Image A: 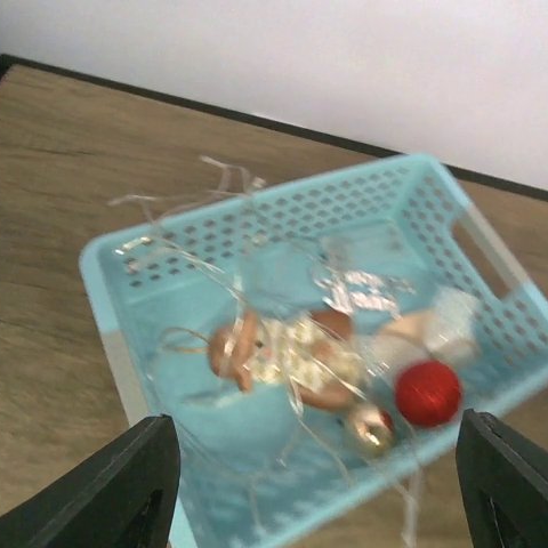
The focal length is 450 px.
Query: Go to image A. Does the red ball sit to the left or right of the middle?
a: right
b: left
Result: a
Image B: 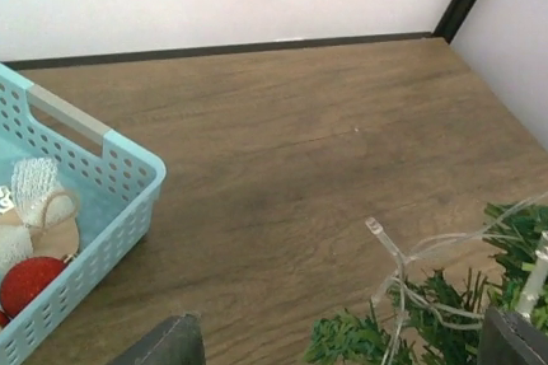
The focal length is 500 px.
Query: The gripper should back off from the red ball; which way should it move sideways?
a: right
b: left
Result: a
